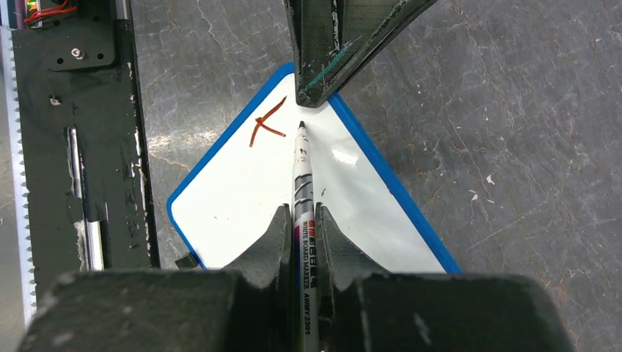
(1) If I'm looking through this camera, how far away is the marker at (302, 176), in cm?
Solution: 14.9
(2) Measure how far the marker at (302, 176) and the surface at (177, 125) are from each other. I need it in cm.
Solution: 22.9
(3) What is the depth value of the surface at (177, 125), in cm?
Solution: 32.7
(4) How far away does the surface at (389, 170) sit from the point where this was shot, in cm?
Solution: 16.5
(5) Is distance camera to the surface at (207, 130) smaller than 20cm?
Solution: nope
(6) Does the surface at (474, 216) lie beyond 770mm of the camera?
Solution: nope
